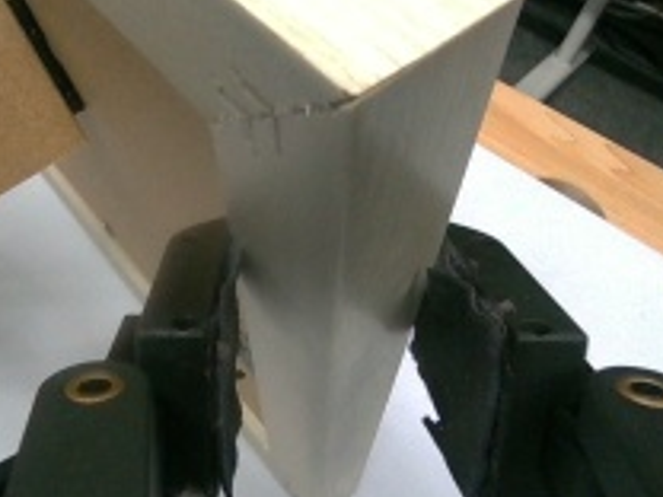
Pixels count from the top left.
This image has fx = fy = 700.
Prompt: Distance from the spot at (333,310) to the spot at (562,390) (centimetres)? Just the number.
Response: 2.7

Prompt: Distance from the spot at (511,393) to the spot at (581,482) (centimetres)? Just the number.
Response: 1.1

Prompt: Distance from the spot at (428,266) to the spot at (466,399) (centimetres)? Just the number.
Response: 2.0

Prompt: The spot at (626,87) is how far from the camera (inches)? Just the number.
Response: 67.6

